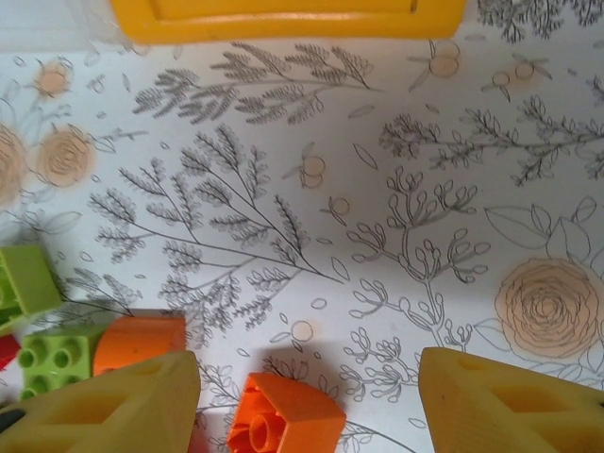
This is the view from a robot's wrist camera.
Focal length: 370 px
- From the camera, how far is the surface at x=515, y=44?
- 0.143 metres.
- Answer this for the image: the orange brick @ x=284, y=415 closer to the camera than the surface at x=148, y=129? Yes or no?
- Yes.
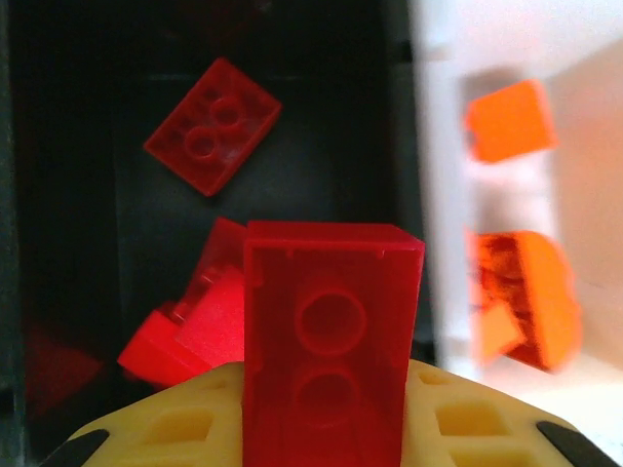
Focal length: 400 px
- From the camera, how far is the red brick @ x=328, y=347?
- 0.070 metres.
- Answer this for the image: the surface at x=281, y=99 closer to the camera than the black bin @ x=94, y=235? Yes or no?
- No.
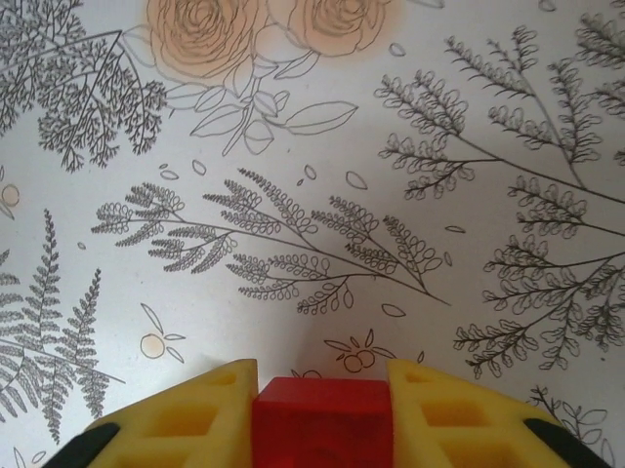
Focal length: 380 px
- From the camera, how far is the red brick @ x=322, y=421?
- 0.083 metres.
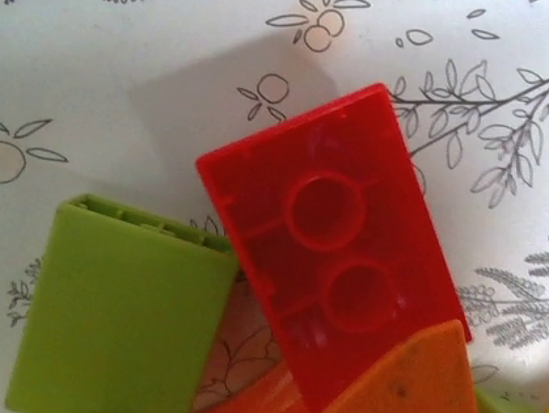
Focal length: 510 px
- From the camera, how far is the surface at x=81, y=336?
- 0.089 metres.
